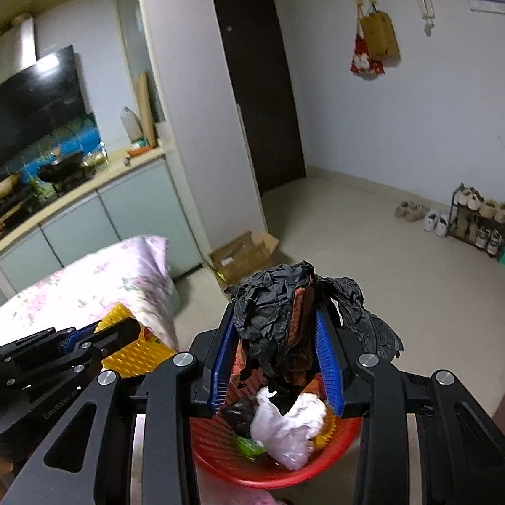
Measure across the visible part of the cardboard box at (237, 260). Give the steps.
Physical size ≈ 34.0 cm
Endpoints: (214, 272), (278, 240)
Apparent size = √((278 - 214)² + (272 - 240)²) = 72 px
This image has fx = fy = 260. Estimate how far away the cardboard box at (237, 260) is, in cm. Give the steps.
Distance from the camera = focal length × physical size / apparent size = 260 × 34.0 / 72 = 122.8 cm
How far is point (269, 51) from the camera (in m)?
1.750
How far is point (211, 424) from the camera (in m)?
0.265
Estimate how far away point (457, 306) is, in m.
0.971
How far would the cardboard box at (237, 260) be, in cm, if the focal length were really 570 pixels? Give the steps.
Distance from the camera = focal length × physical size / apparent size = 570 × 34.0 / 72 = 269.2 cm
